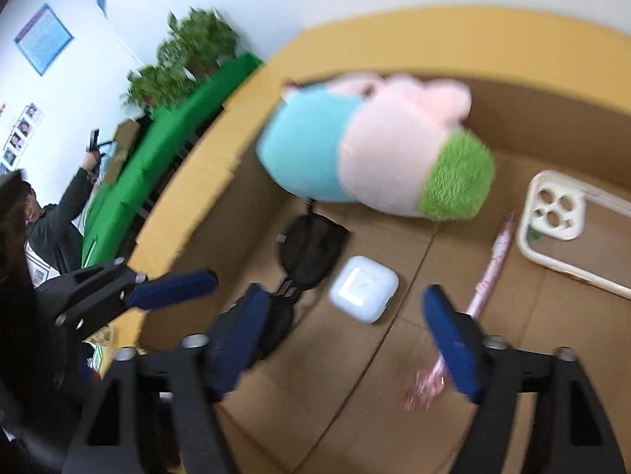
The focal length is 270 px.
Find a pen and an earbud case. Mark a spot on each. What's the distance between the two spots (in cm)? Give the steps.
Pen: pixel (494, 264), depth ≈ 16.1 cm
Earbud case: pixel (363, 295), depth ≈ 17.6 cm
Gap across the image ≈ 9.2 cm
Depth gap = 17.6 - 16.1 = 1.5 cm
Straight-line distance = √(gap across the image² + depth gap²) = √(9.2² + 1.5²) = 9.3 cm
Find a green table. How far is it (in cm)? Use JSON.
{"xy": [154, 149], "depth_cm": 79.4}
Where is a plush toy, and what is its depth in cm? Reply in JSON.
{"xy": [374, 160], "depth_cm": 16.1}
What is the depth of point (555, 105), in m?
0.130
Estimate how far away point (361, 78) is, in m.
0.186
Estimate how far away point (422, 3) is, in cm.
47.2
